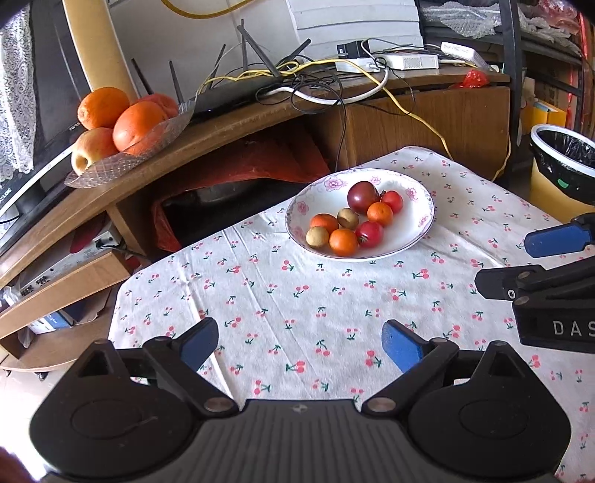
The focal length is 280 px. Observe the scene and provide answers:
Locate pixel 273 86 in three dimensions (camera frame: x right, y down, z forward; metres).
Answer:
(-0.046, -0.301, 0.418)

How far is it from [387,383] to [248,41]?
0.619m

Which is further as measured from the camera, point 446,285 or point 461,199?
point 461,199

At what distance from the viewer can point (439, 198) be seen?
0.340 meters

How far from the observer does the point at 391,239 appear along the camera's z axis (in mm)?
299

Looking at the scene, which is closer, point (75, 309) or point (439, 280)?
point (439, 280)

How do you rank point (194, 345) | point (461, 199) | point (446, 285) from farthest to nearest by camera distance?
point (461, 199), point (446, 285), point (194, 345)

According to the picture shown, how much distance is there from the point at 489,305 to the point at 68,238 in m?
0.662

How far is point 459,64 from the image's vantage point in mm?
477

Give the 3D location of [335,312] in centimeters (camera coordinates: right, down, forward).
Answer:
(3.5, 5.3, 26.1)

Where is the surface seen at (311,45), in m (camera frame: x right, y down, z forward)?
(0.032, -0.534, 0.547)

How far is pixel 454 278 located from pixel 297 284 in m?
0.168

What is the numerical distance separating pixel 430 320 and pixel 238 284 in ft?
0.685

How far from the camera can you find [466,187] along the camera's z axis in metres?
0.339

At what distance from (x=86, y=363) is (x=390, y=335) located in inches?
5.01

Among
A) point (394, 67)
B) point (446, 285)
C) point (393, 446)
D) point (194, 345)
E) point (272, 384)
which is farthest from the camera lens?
point (394, 67)

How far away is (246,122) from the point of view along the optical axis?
1.116 feet

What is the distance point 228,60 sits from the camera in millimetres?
536

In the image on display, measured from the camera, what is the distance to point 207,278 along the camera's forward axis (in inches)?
12.91

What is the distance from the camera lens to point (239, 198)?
493 millimetres

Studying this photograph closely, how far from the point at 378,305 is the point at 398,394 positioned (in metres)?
0.200

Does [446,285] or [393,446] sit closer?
[393,446]

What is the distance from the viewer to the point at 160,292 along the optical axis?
0.328 metres
